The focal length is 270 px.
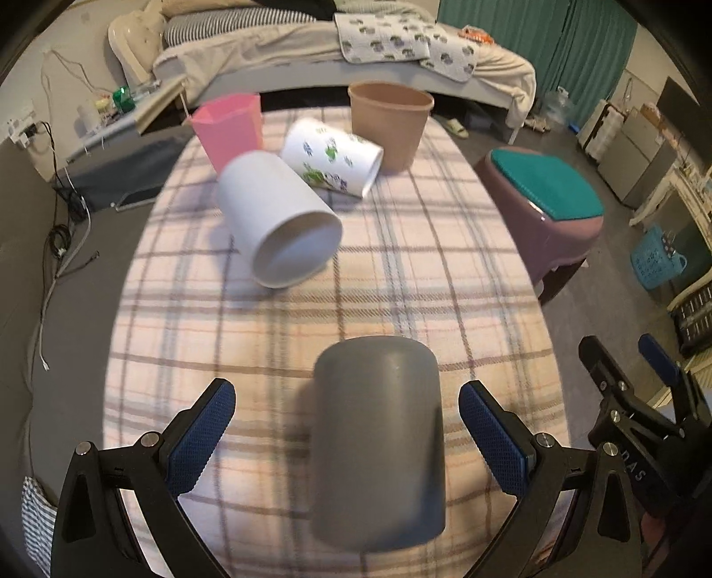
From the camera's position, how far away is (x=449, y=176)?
27.9 cm

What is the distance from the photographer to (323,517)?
93 mm

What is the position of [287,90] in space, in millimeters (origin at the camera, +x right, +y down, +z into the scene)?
(-313, -1154, 1119)

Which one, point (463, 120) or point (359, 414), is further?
point (463, 120)

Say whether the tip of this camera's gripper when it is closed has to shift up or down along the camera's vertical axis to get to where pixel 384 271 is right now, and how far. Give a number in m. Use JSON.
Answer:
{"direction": "up", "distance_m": 0.061}

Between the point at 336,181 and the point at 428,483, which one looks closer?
the point at 428,483

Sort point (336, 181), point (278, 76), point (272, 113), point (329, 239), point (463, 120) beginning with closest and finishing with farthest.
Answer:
point (329, 239), point (336, 181), point (272, 113), point (278, 76), point (463, 120)

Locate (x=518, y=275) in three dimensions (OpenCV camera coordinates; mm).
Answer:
(162, -27, 219)

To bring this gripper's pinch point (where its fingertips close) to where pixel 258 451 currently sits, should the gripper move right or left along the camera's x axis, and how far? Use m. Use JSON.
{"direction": "left", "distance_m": 0.056}

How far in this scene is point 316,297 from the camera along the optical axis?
205mm

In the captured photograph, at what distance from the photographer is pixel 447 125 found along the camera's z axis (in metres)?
1.232

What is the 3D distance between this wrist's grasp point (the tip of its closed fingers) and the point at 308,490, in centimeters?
8.8

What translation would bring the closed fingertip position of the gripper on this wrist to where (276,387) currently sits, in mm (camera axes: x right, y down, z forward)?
(-46, 20, 44)

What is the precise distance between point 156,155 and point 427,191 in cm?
64.1

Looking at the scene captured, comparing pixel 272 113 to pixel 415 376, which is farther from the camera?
pixel 272 113

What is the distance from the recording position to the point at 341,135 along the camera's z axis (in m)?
0.210

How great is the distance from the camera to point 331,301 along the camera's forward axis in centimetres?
20.4

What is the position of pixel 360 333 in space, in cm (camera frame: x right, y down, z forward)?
(1.1, 2.0, 19.3)

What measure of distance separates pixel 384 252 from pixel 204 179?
229mm

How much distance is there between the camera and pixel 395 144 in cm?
24.0

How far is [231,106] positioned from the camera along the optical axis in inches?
8.00

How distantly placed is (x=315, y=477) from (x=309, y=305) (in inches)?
4.86

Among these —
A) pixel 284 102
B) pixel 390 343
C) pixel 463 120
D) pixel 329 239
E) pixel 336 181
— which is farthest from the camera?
pixel 463 120

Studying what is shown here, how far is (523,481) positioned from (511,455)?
10 mm

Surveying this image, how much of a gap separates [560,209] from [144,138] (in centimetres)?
93.4

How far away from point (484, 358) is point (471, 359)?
12mm

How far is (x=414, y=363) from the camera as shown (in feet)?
0.396
